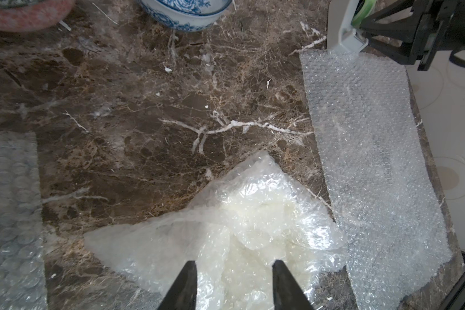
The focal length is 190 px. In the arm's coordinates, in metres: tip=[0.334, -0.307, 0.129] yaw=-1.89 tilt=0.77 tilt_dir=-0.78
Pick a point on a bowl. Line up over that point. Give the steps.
Bowl: at (185, 14)
Spot straight below the gripper: (190, 238)
Offset right in the picture ≈ -0.026 m
Offset up in the picture ≈ 0.190 m
Picture right, in the arm's axes = (cos(yaw), sin(yaw)) = (cos(-1.89), sin(-1.89)) = (-0.314, -0.949)
Picture up, in the arm's axes = (-sin(yaw), cos(yaw)) = (0.949, -0.314)
Move = offset right · picture right + offset up · picture up = -0.026 · (-0.314, -0.949) + 0.190 · (0.949, -0.314) = (0.188, -0.035) m
New position = tip + move = (0.334, -0.307) + (0.188, -0.035) = (0.522, -0.342) m
Length of the move = √(0.188² + (-0.035)²) = 0.191 m
Lined up before the move (within 0.02 m)? 0.191 ≥ 0.02, so no
